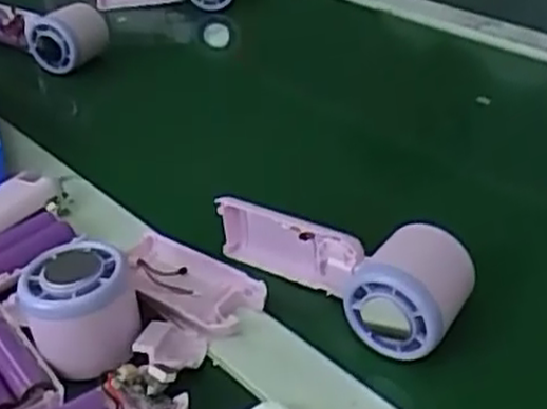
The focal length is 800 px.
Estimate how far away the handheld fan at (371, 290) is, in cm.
47.0
